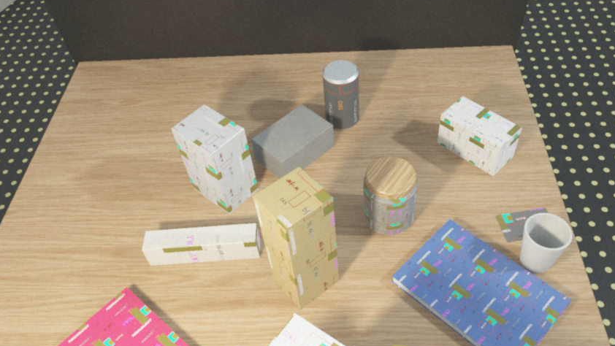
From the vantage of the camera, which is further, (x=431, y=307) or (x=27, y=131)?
(x=27, y=131)

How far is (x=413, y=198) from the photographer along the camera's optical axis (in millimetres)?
848

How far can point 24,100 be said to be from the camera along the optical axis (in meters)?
2.488

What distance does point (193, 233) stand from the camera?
2.874 ft

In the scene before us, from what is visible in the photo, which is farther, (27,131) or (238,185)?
(27,131)

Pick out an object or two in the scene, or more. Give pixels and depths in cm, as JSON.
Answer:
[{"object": "book", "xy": [481, 293], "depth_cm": 80.1}, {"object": "box", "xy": [216, 158], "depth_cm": 85.3}]

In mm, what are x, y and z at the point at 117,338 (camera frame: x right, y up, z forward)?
(-273, -238, 795)

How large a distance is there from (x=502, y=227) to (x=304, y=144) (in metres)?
0.361

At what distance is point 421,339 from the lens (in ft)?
2.561

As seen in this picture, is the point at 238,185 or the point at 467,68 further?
the point at 467,68

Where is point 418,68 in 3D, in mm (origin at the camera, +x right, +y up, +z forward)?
(237, 223, 1169)

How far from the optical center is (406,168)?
84.8 centimetres

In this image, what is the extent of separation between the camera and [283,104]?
1129 millimetres

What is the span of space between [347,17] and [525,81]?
4.667 feet

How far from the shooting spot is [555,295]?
2.594 ft

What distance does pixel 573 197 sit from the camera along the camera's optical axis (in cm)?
190.3

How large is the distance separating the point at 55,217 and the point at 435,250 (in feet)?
2.166

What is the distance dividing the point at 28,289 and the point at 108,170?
25.9 centimetres
